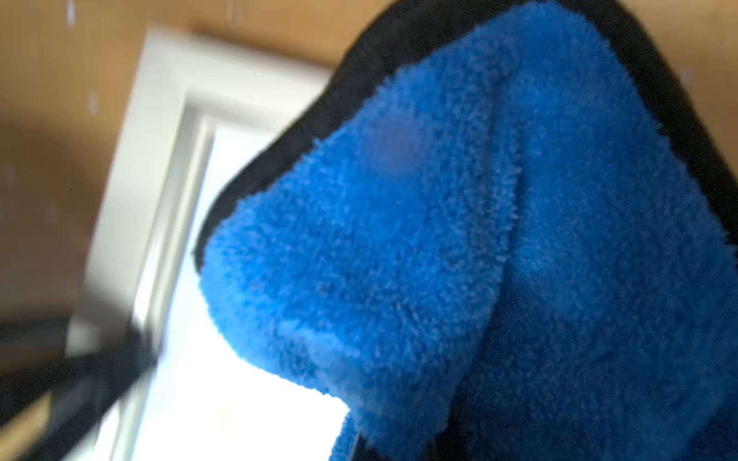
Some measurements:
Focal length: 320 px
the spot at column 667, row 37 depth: 104 mm.
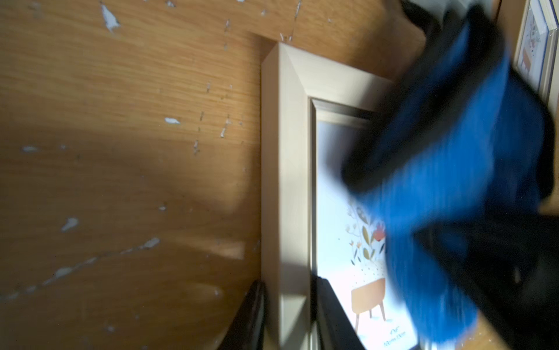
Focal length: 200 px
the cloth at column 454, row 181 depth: 95 mm.
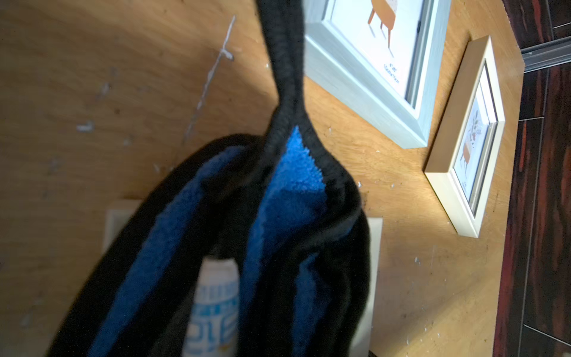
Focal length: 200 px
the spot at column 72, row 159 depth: 67 mm.
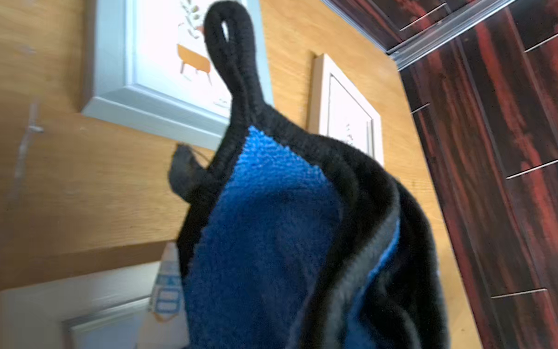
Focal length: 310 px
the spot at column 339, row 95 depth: 458 mm.
